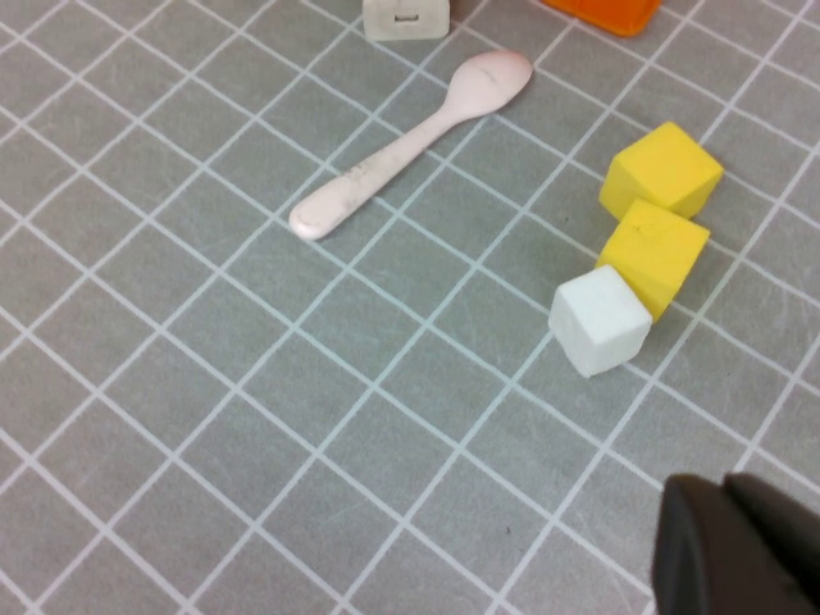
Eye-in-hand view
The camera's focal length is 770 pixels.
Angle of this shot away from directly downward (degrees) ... 24°
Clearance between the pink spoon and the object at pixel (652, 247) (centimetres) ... 9.6 cm
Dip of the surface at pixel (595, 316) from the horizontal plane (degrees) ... 2°
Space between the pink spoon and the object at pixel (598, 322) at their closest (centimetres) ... 10.7 cm
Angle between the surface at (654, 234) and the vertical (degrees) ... 89°
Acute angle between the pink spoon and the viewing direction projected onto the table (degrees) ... 43°
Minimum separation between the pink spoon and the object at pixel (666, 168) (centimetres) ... 7.1 cm
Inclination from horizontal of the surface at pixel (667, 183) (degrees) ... 2°
